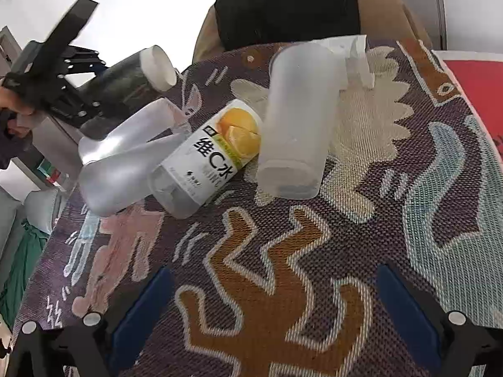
**With pixel x growing to the right, is the x of the small bottle seen at [227, 141] minus the x of the frosted tumbler seen at [306, 75] positive or negative?**
negative

**From which side of the photo should a sideways-moving cover start so that the frosted tumbler seen at [306, 75] stays visible longer than the small bottle seen at [227, 141], left or right?**
left

